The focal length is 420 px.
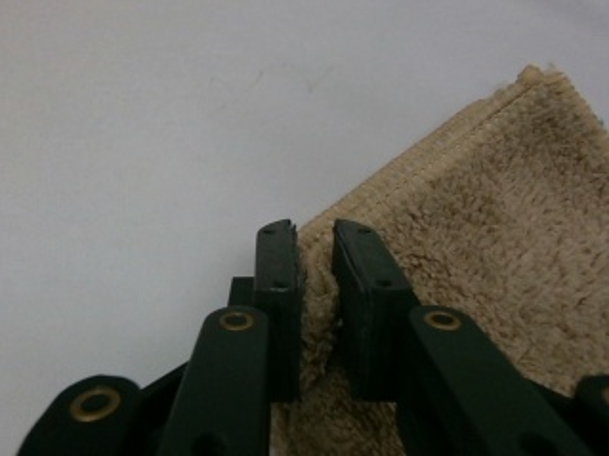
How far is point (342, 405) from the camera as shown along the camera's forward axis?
91mm

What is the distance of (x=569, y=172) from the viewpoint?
129mm

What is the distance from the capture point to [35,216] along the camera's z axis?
0.388 feet

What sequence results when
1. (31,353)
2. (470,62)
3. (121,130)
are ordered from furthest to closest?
(470,62) → (121,130) → (31,353)

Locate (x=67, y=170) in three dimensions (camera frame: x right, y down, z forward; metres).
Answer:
(-0.075, -0.018, 0.125)

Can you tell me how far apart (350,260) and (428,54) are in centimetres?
10.9

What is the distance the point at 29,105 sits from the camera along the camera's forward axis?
5.25 inches

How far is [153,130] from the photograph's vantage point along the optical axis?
134 millimetres

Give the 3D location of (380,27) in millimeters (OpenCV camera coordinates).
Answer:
(29, -78, 162)

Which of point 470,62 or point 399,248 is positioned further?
point 470,62

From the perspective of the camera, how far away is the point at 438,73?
156mm

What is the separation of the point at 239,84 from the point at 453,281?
9.6 cm

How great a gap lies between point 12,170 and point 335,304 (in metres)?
0.109

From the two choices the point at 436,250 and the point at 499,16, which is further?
the point at 499,16

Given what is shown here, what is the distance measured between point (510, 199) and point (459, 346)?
0.071 meters

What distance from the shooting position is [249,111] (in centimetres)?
14.1

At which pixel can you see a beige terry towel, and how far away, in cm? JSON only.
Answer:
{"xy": [531, 247], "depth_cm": 11.4}

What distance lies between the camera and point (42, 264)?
113 mm
